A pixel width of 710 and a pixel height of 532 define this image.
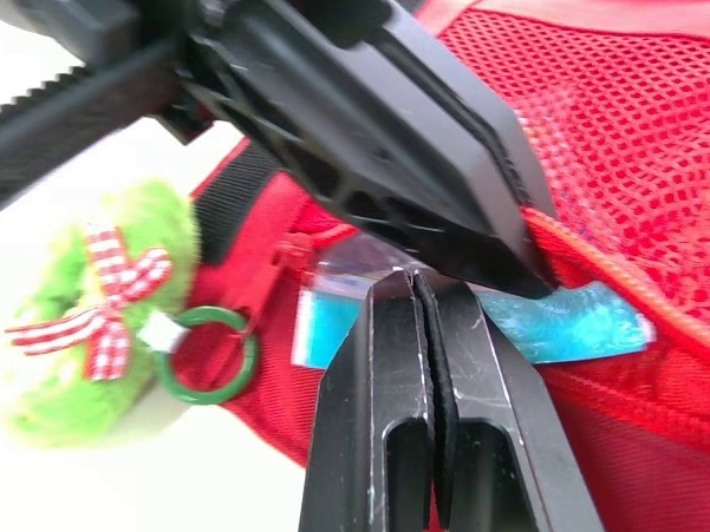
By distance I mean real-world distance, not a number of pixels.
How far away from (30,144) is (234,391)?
0.231 ft

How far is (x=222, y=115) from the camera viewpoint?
0.091m

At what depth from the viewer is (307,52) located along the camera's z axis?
73mm

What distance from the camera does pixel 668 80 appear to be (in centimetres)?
12.9

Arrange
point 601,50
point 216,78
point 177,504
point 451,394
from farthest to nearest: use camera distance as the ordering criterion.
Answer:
point 601,50 → point 177,504 → point 216,78 → point 451,394

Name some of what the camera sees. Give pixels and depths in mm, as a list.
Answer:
- blue packet (551, 323): 93 mm

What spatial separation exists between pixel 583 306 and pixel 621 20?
127 mm

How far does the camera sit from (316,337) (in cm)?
11.4

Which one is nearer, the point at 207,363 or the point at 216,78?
the point at 216,78

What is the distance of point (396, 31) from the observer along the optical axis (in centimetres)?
7.8

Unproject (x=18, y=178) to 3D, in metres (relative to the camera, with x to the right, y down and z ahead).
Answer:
(-0.055, -0.014, 0.075)

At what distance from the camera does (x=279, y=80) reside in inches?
2.90

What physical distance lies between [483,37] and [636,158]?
0.090 metres

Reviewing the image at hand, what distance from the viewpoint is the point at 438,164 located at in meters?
0.070

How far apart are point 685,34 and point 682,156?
0.064 m

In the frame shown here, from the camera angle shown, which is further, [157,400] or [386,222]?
[157,400]

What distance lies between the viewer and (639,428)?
0.269 feet

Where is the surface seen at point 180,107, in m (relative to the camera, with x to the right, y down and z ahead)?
(-0.037, -0.033, 0.097)
